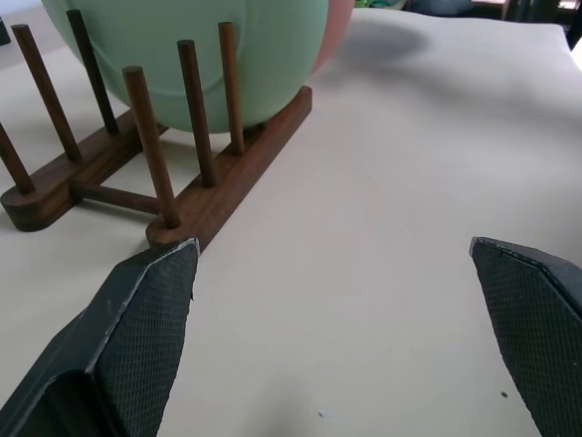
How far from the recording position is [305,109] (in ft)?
1.075

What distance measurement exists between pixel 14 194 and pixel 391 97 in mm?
306

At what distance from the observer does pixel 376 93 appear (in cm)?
37.2

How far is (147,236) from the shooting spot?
20.3cm

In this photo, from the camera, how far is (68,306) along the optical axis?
184 millimetres

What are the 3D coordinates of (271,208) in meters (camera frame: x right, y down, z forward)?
(-0.012, -0.006, 0.241)

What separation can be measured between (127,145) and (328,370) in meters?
0.219

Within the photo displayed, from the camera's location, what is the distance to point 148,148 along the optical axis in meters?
0.185

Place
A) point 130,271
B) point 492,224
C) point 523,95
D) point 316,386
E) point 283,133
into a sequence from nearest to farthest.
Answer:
point 130,271, point 316,386, point 492,224, point 283,133, point 523,95

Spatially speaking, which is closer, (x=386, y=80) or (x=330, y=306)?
(x=330, y=306)

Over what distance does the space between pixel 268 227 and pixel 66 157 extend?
0.482ft

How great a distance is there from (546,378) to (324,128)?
0.269 m

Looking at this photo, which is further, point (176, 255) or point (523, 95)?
point (523, 95)

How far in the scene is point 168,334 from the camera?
0.081 metres

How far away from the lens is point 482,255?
93mm

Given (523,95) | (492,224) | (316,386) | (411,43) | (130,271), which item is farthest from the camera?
(411,43)

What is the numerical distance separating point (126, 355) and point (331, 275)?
0.140 m

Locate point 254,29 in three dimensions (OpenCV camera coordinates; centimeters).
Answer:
(-2.1, -10.7, 22.0)

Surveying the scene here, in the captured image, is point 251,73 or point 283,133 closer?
point 251,73

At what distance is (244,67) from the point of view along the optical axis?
0.236 metres

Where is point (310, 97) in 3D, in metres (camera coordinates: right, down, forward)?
(0.017, -0.104, 0.334)

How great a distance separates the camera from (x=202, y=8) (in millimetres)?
221

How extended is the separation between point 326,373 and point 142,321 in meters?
0.104
